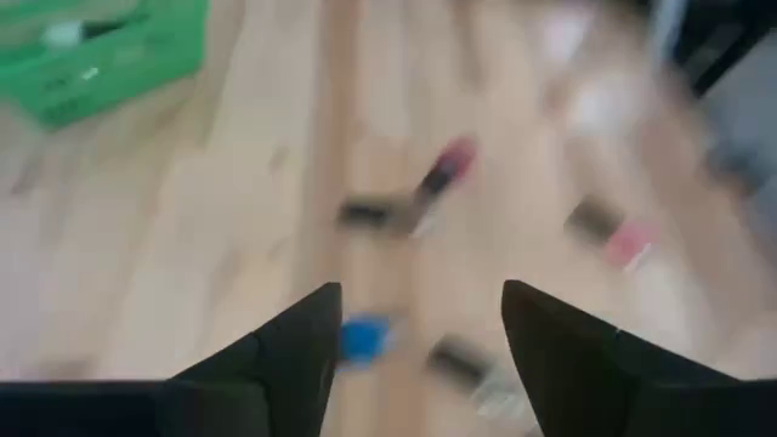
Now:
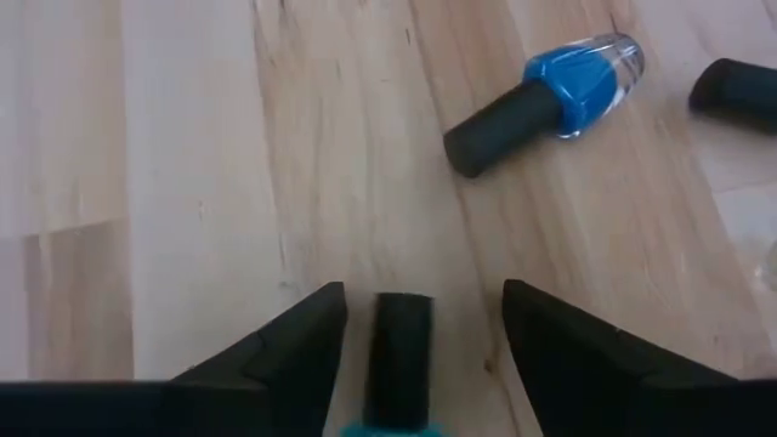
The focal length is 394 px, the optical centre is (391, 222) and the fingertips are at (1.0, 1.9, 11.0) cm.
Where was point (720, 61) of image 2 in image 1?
[443, 338]
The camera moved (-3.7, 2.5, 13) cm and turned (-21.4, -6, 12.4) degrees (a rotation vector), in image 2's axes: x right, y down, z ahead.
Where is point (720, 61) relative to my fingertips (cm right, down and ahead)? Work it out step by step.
In image 1: (443, 338)
Lens distortion: small
With the camera's turn undone = (443, 338) rotated by (21.4, 6, -12.4) degrees = (491, 171)
Shift in x = 491 - 720 = -229 px
Pixels from centre = 491 - 391 = 100 px
Depth = (focal length * move right - pixels from centre * move ahead) / shift = (394 * (-3.7) - 100 * 13) / (-229) = (-1457.8 - 1300) / (-229) = -2757.8 / (-229) = 12.0 cm
Right of the camera ~ 10.2 cm
Down from the camera ~ -5.0 cm
From the fingertips = (right, down, depth) - fingertips = (10.2, -5.0, 12.0) - (1.0, 1.9, 11.0) = (9.2, -6.9, 1.0) cm
Between the fingers? no
